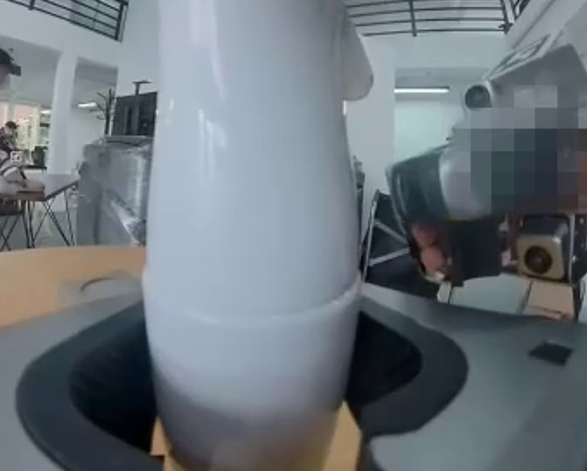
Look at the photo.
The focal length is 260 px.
Question: Estimate depth: the spot at pixel 108,51.
[1] 2.03 metres
[2] 1.06 metres
[3] 7.38 metres
[4] 3.87 metres
Answer: [4] 3.87 metres

Question: From this vantage point, how far off is the spot at pixel 363,136?
[1] 1.54 metres
[2] 3.12 metres
Answer: [2] 3.12 metres

Question: Please determine whether the spot at pixel 73,296 is closer to the camera than the spot at pixel 139,54.
[1] Yes
[2] No
Answer: [1] Yes

Question: How far does the camera sit from the spot at pixel 372,19?
[1] 13.28 metres
[2] 4.63 metres
[3] 7.84 metres
[4] 22.50 metres
Answer: [2] 4.63 metres

Question: What's the range from the camera to the spot at pixel 80,266?
[1] 3.02 metres
[2] 1.51 metres
[3] 6.02 metres
[4] 0.76 metres
Answer: [4] 0.76 metres

Question: Measure how far the spot at pixel 363,136 and the spot at pixel 435,6 are from each other.
[1] 4.48 metres
[2] 6.97 metres
Answer: [1] 4.48 metres

Question: Could you estimate how far the spot at pixel 435,6 is from the camera?
[1] 4.13 metres
[2] 6.17 metres
Answer: [1] 4.13 metres

